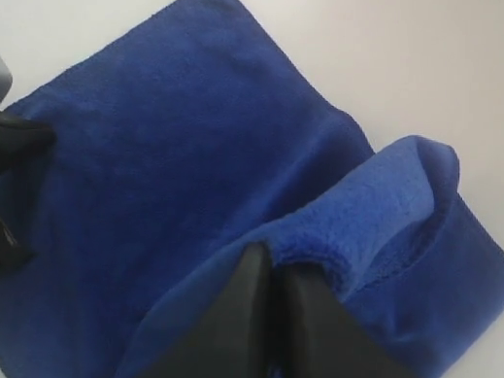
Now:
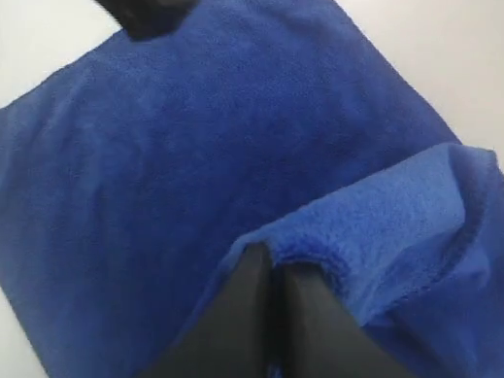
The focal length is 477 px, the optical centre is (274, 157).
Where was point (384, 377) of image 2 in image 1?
on the gripper
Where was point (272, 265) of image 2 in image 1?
on the gripper
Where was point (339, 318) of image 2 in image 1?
on the gripper
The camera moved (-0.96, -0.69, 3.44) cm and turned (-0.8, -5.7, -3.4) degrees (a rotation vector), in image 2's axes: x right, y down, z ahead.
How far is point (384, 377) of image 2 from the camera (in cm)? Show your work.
In image 1: it moves with the camera, so can't triangulate
Estimated depth ~ 6.7 cm
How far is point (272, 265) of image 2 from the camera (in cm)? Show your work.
In image 1: it moves with the camera, so can't triangulate
Estimated depth ~ 10.4 cm
